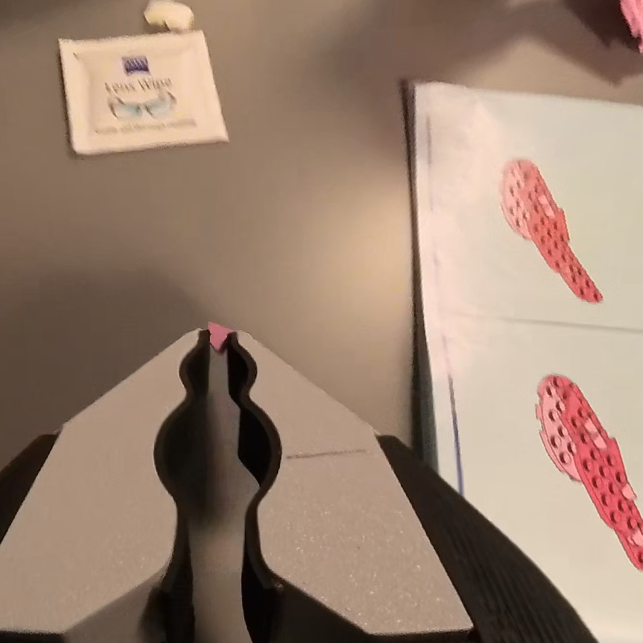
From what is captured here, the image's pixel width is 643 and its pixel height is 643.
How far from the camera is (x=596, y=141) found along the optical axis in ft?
0.770

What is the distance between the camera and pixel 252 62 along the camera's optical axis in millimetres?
218

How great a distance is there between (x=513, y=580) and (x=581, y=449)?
11.4cm

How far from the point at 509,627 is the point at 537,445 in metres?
0.112

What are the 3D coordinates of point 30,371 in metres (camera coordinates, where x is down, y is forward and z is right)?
(0.016, 0.150, -0.091)

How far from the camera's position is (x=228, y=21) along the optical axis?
0.734ft

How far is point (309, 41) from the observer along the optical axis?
0.228 metres

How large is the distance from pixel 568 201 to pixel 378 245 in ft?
0.242

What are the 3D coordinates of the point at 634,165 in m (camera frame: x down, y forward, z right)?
(-0.055, 0.234, 0.112)

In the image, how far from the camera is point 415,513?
3.21 inches

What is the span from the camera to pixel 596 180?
0.227 meters

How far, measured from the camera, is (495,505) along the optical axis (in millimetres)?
159

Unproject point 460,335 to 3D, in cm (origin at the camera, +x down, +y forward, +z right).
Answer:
(0.6, 18.3, 4.2)

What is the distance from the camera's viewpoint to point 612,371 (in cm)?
19.0

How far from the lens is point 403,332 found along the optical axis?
0.185 m
